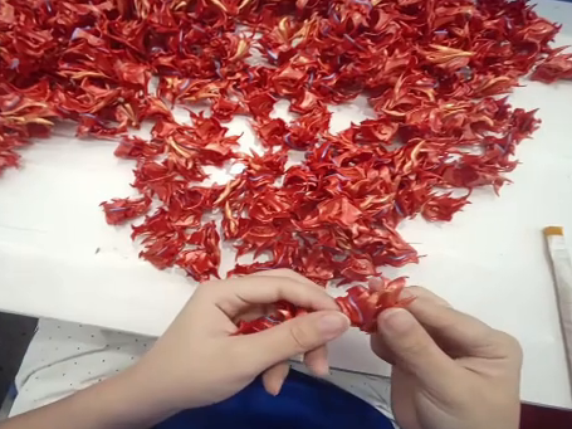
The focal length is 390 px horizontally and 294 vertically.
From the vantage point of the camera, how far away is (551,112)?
1.182ft

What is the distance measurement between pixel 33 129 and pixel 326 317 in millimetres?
270

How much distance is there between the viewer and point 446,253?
0.31 m

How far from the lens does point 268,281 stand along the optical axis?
20.0 cm

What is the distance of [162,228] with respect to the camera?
10.46 inches

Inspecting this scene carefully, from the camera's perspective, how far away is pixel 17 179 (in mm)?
273

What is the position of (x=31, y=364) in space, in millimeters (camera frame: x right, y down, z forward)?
(-237, 184, 336)

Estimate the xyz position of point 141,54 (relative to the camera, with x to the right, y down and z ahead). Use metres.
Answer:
(-0.114, -0.165, 0.297)

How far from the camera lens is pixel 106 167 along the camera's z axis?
11.33 inches

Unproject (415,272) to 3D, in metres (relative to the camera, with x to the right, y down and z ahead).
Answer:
(0.092, 0.056, 0.300)

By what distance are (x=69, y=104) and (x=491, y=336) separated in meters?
0.32

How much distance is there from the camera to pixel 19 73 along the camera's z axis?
26.3cm

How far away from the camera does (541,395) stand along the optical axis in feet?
0.95

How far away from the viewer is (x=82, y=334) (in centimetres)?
32.5
